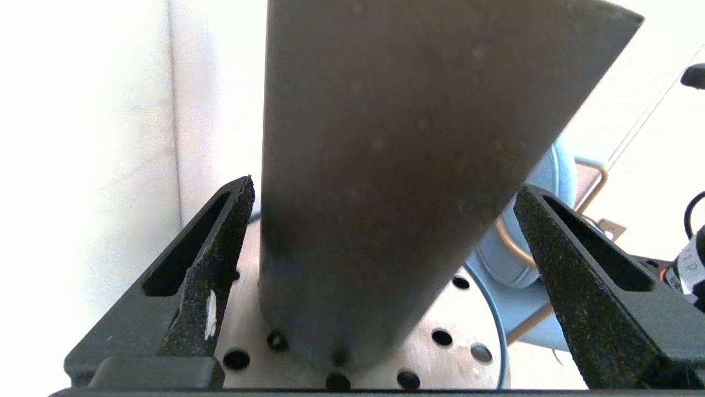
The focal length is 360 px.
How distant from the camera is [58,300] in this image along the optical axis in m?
0.107

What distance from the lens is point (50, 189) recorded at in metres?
0.089

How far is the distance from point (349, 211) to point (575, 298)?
0.062 meters

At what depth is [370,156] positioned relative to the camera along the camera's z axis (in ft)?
0.240

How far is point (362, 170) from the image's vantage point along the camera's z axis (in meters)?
0.075

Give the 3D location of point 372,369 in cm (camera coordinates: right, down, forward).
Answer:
(0.6, 5.8, 12.5)

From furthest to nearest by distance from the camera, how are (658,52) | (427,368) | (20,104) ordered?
(658,52), (427,368), (20,104)

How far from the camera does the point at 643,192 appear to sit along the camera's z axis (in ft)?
3.542

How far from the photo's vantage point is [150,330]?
7.1 centimetres

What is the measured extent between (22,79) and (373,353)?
4.61 inches

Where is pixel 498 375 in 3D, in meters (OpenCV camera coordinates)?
(0.052, 0.062, 0.130)

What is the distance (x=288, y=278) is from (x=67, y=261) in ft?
0.207

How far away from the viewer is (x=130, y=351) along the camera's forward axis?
0.066m

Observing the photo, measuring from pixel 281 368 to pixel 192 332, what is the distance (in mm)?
46

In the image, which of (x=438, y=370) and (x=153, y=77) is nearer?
(x=153, y=77)

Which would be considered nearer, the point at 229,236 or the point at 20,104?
the point at 20,104

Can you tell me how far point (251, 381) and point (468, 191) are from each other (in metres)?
0.089

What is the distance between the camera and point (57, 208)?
0.303ft

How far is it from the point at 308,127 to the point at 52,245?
3.16 inches

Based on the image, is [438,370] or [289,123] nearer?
[289,123]

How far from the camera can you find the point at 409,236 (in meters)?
0.085

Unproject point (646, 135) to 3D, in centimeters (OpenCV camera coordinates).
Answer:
(81.0, -18.8, 99.3)

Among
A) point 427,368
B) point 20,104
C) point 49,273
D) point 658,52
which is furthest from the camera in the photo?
point 658,52
